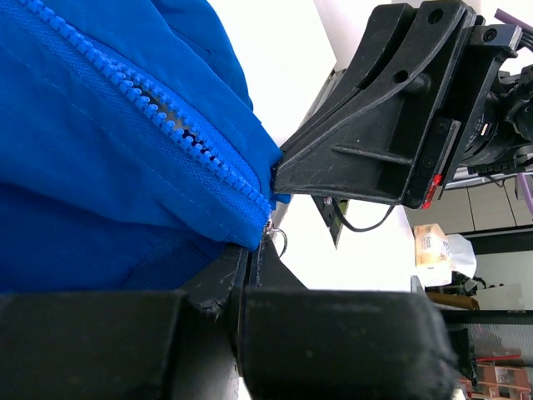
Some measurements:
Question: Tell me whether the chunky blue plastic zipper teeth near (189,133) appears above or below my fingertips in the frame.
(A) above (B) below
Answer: A

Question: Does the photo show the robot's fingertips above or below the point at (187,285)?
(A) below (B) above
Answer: B

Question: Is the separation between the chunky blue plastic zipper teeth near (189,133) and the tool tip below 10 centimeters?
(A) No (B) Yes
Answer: B

